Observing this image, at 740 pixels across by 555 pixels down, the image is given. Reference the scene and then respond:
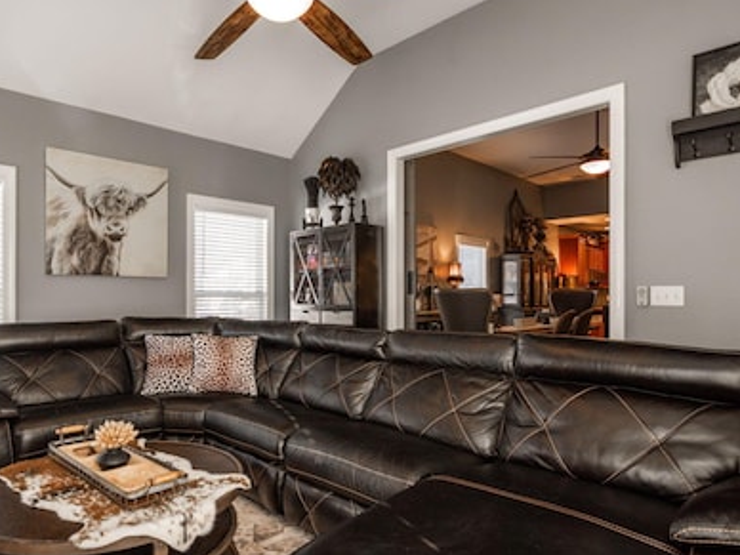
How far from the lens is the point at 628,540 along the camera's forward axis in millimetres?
1370

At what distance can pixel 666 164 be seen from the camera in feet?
10.5

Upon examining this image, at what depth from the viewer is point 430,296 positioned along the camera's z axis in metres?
6.18

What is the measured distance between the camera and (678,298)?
3120 mm

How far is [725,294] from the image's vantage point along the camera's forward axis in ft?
9.78

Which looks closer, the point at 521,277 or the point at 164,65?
the point at 164,65

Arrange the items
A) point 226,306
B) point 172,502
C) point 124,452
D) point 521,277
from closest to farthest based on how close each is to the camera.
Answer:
point 172,502
point 124,452
point 226,306
point 521,277

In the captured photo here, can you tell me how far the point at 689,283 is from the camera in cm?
309

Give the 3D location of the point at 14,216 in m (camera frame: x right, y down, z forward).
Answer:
(-2.85, -0.49, 3.57)

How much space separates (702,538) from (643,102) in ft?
9.12

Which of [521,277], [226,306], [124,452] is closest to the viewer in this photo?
[124,452]

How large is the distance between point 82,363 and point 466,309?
123 inches

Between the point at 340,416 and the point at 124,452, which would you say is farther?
the point at 340,416

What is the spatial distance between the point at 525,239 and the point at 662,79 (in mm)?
4908

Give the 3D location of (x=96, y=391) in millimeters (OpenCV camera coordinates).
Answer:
(-1932, 807, 3157)

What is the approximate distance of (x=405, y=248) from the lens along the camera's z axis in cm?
466

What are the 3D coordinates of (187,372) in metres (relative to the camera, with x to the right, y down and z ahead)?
(-1.35, 0.70, 3.37)

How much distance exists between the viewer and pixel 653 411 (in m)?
1.93

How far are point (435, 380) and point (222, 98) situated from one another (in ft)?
11.5

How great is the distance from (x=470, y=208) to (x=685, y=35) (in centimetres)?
397

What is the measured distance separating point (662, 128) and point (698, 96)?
23cm

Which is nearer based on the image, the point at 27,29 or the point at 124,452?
the point at 124,452

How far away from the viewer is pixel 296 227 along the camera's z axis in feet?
18.5
